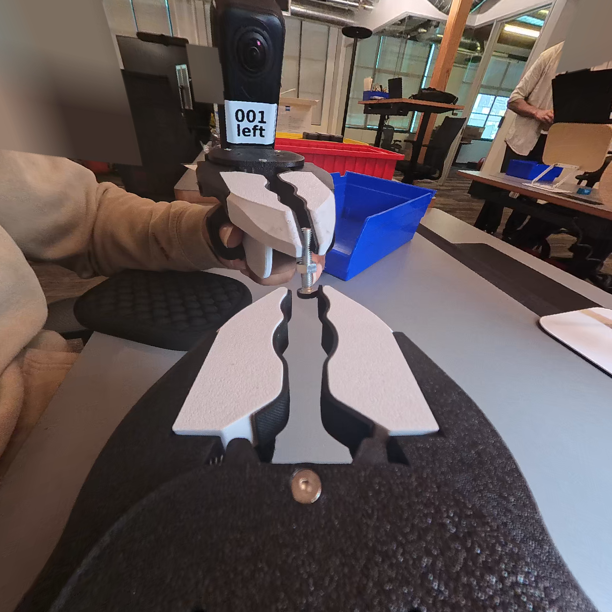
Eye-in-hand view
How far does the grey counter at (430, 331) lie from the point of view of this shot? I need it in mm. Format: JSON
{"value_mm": 315}
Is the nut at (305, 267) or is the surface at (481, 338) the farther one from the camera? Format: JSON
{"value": "surface at (481, 338)"}
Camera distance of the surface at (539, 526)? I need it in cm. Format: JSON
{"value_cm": 4.8}
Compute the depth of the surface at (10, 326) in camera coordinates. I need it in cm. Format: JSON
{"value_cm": 21.9}
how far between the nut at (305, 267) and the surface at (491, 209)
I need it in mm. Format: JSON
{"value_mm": 2661}
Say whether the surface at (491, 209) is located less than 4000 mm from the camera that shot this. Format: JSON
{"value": true}
